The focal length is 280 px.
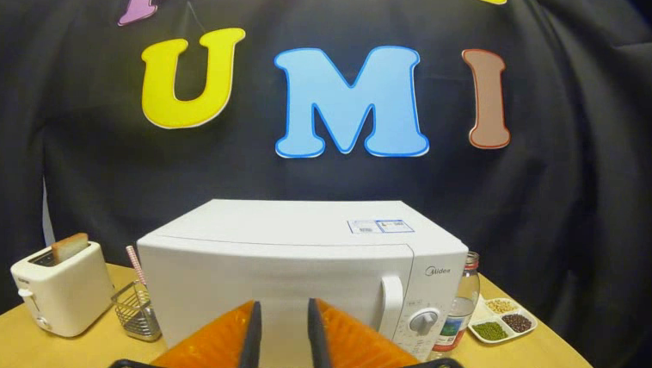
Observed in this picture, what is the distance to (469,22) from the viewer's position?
1.917 ft

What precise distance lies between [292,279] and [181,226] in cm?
18.2

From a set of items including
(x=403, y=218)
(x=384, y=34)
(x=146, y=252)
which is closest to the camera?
(x=146, y=252)

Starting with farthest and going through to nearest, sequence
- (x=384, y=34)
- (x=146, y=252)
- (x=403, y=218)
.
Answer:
(x=384, y=34), (x=403, y=218), (x=146, y=252)

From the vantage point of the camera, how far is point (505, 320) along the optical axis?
0.40 metres

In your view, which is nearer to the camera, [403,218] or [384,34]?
[403,218]

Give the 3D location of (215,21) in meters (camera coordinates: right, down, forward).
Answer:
(-0.285, -0.521, 0.615)

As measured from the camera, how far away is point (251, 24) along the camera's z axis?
0.61m

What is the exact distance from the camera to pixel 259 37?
61.7cm

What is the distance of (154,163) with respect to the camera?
2.064 feet

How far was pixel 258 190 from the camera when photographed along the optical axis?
0.64m

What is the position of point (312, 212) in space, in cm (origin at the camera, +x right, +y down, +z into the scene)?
(-2.1, 5.3, 45.5)

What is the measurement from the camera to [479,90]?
1.973ft

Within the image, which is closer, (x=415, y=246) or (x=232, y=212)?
(x=415, y=246)

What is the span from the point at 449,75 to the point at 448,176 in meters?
0.28

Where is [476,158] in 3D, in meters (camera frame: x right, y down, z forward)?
(0.372, -0.074, 0.624)

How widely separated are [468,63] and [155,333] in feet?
3.15

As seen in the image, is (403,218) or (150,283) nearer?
(150,283)

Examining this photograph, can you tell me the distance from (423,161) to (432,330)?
43.0 cm

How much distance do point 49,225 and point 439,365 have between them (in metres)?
1.14

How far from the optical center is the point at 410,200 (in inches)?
25.10

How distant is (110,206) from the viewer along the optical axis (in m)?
0.63

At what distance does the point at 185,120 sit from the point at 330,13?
1.612 ft
